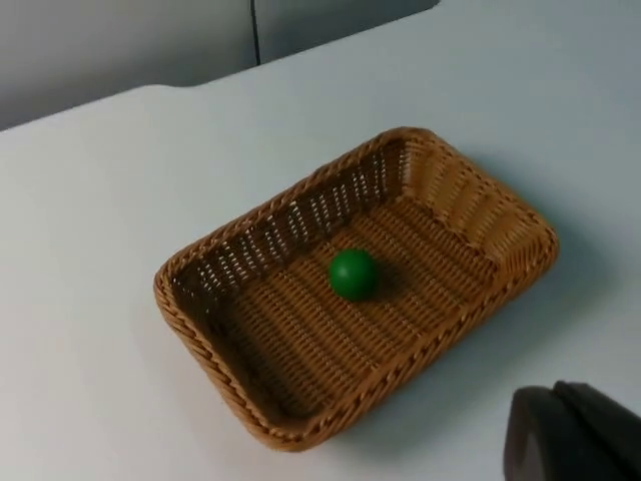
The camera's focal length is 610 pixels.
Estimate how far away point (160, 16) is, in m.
0.714
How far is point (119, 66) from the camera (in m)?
0.736
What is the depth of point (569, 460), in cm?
8.7
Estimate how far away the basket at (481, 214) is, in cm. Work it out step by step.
Real span ≈ 29.5 cm
Edge pixels: (210, 378), (486, 174)
Span in pixels = √((486 − 210)² + (378 − 174)²) = 343 px
Depth = focal length × real span / span in pixels = 610 × 29.5 / 343 = 52.5 cm
